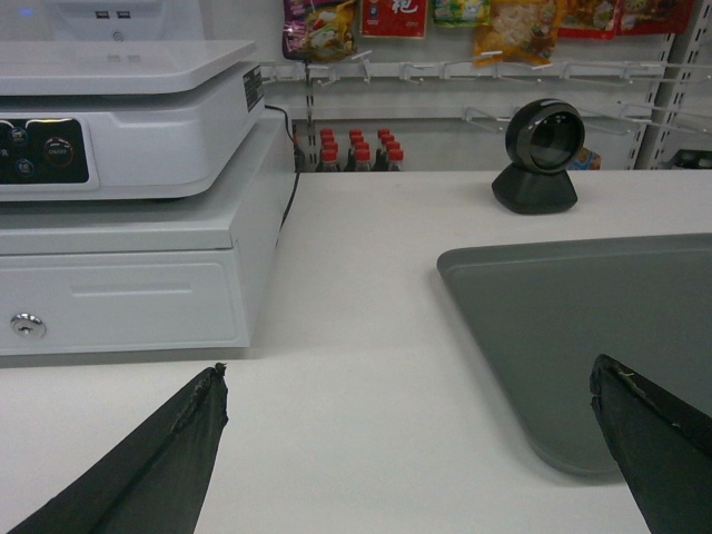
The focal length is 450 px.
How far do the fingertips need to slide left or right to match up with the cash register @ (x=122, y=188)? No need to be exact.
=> Left by 15 cm.
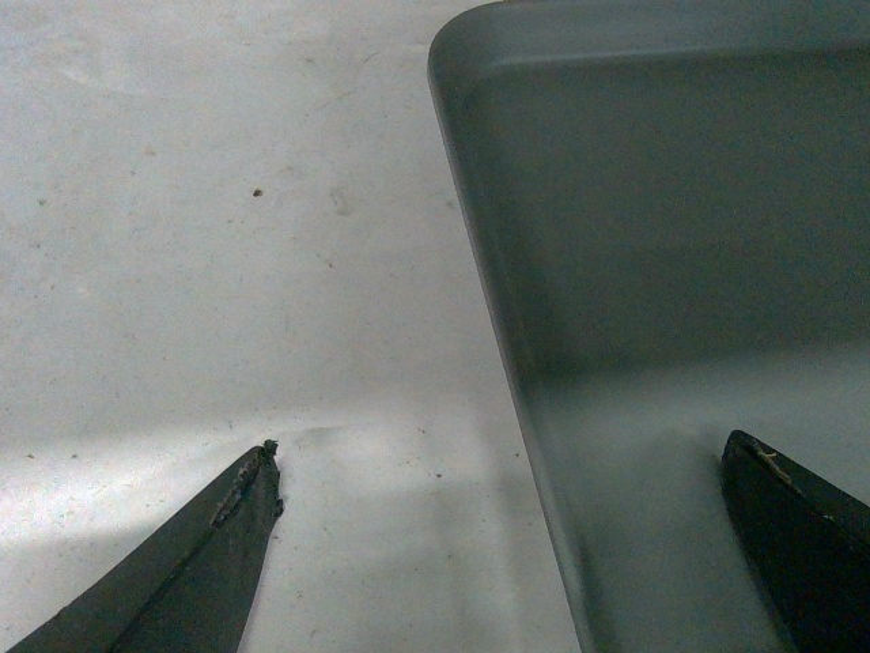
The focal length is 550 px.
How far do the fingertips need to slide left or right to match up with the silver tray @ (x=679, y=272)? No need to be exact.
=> Right by 5 cm.
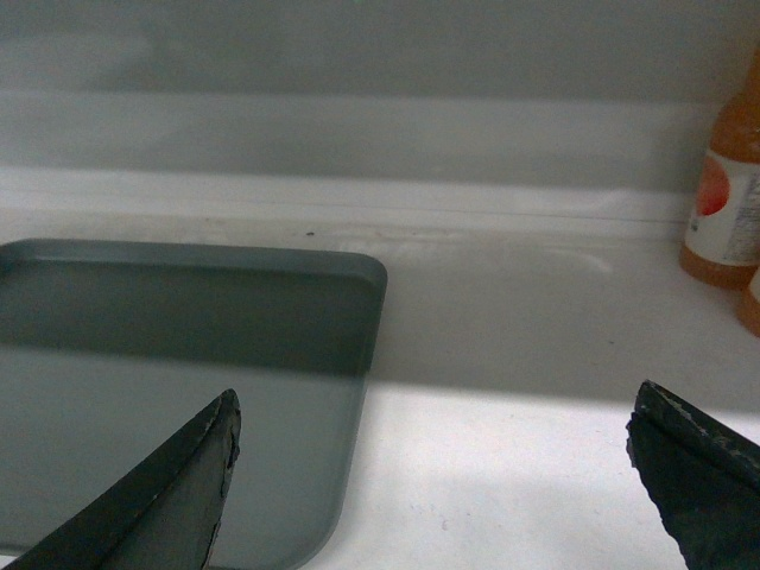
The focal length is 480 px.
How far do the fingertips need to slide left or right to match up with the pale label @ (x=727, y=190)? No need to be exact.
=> Right by 23 cm.
